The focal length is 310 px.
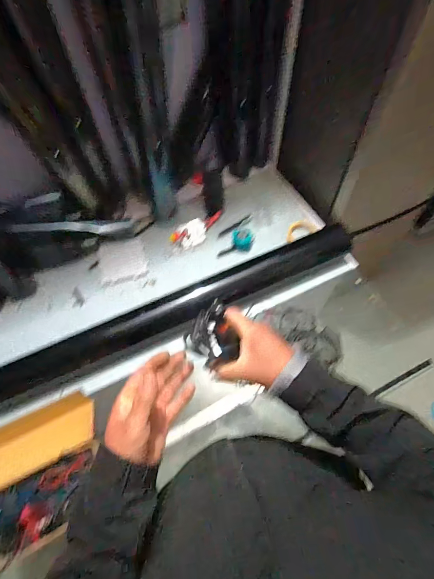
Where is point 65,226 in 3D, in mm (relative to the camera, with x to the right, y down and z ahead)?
(-483, -199, 980)

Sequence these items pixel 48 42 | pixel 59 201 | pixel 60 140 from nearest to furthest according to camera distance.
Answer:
pixel 48 42 → pixel 60 140 → pixel 59 201

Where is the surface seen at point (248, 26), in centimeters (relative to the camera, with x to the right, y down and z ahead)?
(8.6, -70.4, 82.6)

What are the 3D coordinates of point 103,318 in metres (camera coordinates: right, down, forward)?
(-0.358, 0.092, 0.974)

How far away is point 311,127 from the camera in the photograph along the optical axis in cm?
101.2

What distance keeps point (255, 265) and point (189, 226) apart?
26.5 cm

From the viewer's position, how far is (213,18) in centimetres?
81.0

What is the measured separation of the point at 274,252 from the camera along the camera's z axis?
1.069m

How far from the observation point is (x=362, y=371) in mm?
1025

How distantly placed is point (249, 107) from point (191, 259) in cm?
52.1

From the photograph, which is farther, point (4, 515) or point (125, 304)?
point (125, 304)

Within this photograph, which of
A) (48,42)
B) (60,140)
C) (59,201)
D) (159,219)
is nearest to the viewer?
(48,42)

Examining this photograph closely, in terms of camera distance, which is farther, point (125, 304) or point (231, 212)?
point (231, 212)

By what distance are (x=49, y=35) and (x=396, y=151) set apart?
1.301 meters

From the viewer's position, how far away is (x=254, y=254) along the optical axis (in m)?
1.048

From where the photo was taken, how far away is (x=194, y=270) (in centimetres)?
103.8

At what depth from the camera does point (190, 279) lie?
1.034 m

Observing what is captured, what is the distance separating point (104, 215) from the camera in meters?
1.017

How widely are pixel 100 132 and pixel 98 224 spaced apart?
0.919ft

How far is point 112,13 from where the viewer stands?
0.658 m

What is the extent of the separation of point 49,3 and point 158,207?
54.0 cm

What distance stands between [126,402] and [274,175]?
102.7 cm
